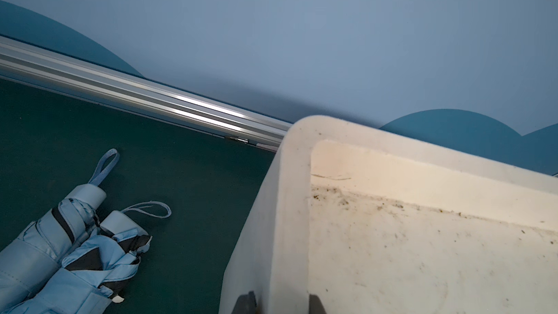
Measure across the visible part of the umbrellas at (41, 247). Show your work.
Real span ≈ 5.6 cm
Edges: (24, 228), (59, 267)
Apparent span = √((59 - 24)² + (267 - 228)²) = 52 px
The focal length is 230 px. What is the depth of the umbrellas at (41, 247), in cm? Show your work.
Depth = focal length × real span / apparent span = 230 × 5.6 / 52 = 24.8 cm
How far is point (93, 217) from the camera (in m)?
0.290
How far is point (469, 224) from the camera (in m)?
0.178
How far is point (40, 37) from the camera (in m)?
0.339
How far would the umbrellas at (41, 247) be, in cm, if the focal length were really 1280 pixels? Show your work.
Depth = focal length × real span / apparent span = 1280 × 5.6 / 52 = 137.8 cm
